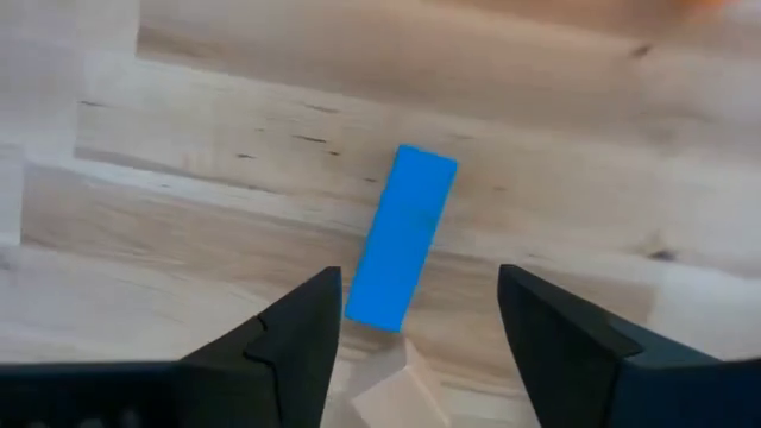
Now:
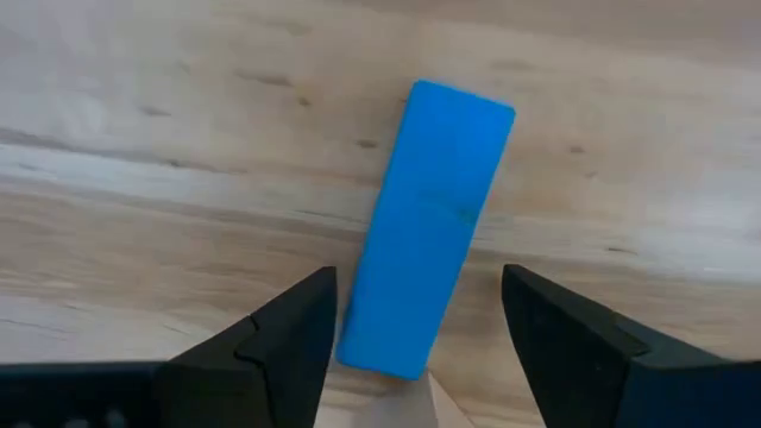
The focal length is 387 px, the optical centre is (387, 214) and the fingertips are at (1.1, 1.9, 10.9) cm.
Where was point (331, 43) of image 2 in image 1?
[352, 120]
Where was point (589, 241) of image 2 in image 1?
[513, 248]
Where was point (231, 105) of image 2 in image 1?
[289, 153]
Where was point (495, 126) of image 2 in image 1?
[446, 173]
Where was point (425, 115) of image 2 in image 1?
[404, 164]
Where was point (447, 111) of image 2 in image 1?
[417, 162]
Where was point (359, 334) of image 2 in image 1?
[359, 302]
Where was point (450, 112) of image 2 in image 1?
[418, 163]
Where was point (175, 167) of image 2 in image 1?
[252, 189]
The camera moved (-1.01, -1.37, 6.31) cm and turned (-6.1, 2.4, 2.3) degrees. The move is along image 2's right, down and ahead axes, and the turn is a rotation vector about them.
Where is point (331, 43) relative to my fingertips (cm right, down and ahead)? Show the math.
Match in image 1: (352, 120)
Lens distortion: small
Without the rotation = (352, 120) rotated by (6.1, -2.4, -2.3) degrees = (329, 76)
Parallax in y = 76 - 43 = 33 px
Pixels from centre = 76 - 214 = -138 px
Depth = (focal length · move down - pixels from centre · move ahead) / parallax = (387 · (-1.37) - (-138) · 6.31) / 33 = (-530.19 - (-870.78)) / 33 = 340.59 / 33 = 10.3 cm
Right of the camera = (x - centre x) · depth / focal length = (331 - 387) · 10.3 / 387 = -1.5 cm
Down from the camera = (y - centre y) · depth / focal length = (43 - 214) · 10.3 / 387 = -4.6 cm
From the fingertips = (right, down, depth) - fingertips = (-1.5, -4.6, 10.3) - (1.1, 1.9, 10.9) = (-2.6, -6.5, -0.6) cm
Between the fingers? no
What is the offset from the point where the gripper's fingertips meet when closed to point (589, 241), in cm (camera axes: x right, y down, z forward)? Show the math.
Match in image 1: (513, 248)
Lens distortion: small
Without the rotation = (513, 248) rotated by (6.1, -2.4, -2.3) degrees = (495, 202)
Parallax in x = 495 - 589 = -94 px
Pixels from centre = 495 - 387 = 108 px
Depth = (focal length · move right - pixels from centre · move ahead) / parallax = (387 · (-1.01) - 108 · 6.31) / (-94) = (-390.87 - 681.48) / (-94) = -1072.35 / (-94) = 11.4 cm
Right of the camera = (x - centre x) · depth / focal length = (589 - 387) · 11.4 / 387 = 6.0 cm
Down from the camera = (y - centre y) · depth / focal length = (241 - 214) · 11.4 / 387 = 0.8 cm
From the fingertips = (right, down, depth) - fingertips = (6.0, 0.8, 11.4) - (1.1, 1.9, 10.9) = (4.9, -1.1, 0.5) cm
Between the fingers? maybe
